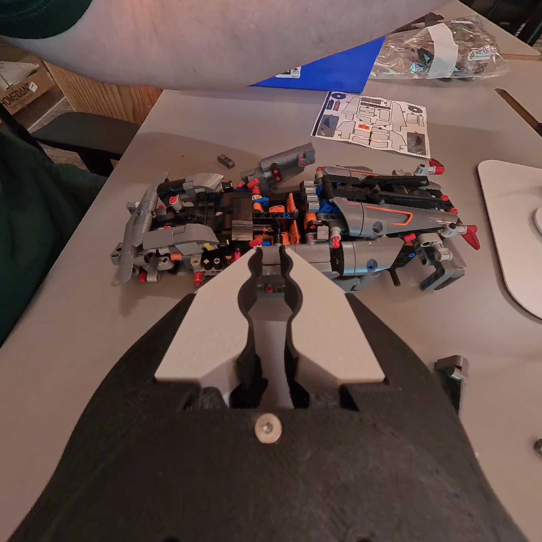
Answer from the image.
Q1. checking depth order, the spot at (x=491, y=228) or the small grey plastic block at pixel (x=270, y=265) nearer the camera?
A1. small grey plastic block at pixel (x=270, y=265)

Q2. i need the depth for the matte grey counter at pixel (x=88, y=337)
(in cm) Number only.
A2. 16.9

Q3. Find the depth of the spot at (x=366, y=391). (in cm) Number only.
A3. 6.1

Q4. How far is the small grey plastic block at pixel (x=270, y=265) from the matte grey counter at pixel (x=88, y=337)? (in cm) Number only.
A4. 14.6

Q5. How far does the spot at (x=190, y=229) lie from the point of view of this shot? (in cm) Number only.
A5. 16.4

Q6. ok so the spot at (x=32, y=478) and the spot at (x=177, y=33), which one is further away from the camera in this shot
A6. spot at (x=177, y=33)

Q7. Say whether the spot at (x=207, y=93) is located less than 20 cm from the camera that shot this.
A7. no

Q8. The spot at (x=491, y=228) is how far from the spot at (x=177, y=33)? (in cm) Number only.
A8. 35.6

